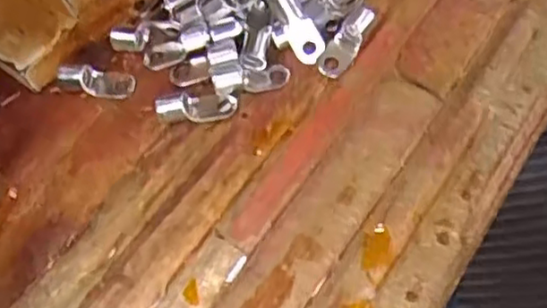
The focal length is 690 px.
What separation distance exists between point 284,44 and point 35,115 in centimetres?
11.1

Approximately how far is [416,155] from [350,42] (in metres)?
0.058

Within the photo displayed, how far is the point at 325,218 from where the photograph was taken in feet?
0.825

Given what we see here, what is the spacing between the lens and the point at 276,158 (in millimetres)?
267

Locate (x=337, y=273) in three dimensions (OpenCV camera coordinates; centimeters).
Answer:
(2.3, 4.2, 24.2)

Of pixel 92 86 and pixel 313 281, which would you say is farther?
pixel 92 86

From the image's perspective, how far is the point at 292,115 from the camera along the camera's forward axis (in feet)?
0.904

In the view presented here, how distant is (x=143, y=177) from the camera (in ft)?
0.909

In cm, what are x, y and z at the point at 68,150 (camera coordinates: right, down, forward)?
(-8.4, -0.1, 28.9)

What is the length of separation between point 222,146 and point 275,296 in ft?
0.215

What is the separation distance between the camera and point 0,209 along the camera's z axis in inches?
11.08

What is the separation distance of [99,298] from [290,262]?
70mm

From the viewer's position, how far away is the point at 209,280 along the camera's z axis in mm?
251

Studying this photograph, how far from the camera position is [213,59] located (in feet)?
0.948

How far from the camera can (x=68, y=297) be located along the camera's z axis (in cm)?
25.9

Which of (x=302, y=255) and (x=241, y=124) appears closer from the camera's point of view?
(x=302, y=255)

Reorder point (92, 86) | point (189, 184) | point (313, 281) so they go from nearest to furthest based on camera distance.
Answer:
point (313, 281) < point (189, 184) < point (92, 86)

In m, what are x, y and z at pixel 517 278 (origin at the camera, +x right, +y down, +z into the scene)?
(0.168, 0.086, 0.470)

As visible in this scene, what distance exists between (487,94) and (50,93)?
18.4 cm

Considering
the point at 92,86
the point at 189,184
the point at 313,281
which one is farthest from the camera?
the point at 92,86

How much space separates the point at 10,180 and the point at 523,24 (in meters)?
0.218

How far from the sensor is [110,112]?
0.294 meters

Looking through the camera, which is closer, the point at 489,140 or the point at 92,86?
the point at 489,140
